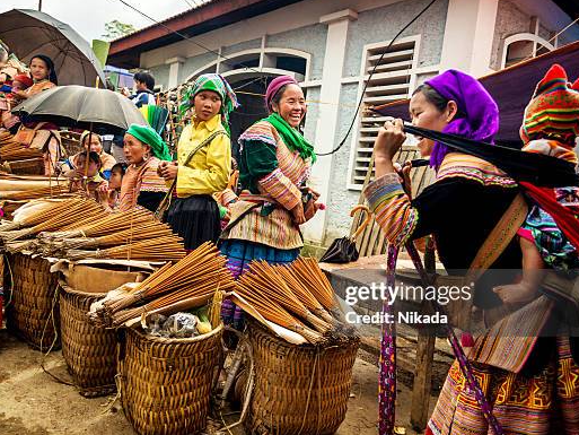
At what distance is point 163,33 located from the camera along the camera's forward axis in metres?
9.52

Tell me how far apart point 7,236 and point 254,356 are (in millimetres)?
1901

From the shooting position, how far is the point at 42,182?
351 cm

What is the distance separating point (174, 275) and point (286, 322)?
24.1 inches

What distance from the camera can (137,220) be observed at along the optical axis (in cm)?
264

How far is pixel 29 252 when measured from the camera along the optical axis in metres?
2.61

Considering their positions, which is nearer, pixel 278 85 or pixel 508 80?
pixel 278 85

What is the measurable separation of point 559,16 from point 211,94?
610 cm

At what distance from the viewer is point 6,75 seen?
5637 millimetres

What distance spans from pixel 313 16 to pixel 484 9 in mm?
2826

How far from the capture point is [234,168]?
6.84 meters

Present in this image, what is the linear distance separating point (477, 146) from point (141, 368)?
167 cm

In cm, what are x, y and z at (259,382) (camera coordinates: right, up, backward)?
(-15, -82, -212)

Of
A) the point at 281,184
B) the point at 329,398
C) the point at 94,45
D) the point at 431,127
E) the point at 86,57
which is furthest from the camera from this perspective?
the point at 94,45

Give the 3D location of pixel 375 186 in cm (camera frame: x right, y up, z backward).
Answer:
(27, 10, -138)

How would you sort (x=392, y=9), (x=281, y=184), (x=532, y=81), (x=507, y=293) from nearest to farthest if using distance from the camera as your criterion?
(x=507, y=293)
(x=281, y=184)
(x=532, y=81)
(x=392, y=9)

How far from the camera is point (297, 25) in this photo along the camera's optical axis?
737 centimetres

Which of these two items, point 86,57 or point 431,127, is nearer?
point 431,127

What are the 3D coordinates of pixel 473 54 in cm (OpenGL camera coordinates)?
(218, 193, -522)

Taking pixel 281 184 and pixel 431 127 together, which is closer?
pixel 431 127

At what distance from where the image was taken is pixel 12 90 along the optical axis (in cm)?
499

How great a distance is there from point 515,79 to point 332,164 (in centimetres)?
341

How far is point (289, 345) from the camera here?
6.46 ft
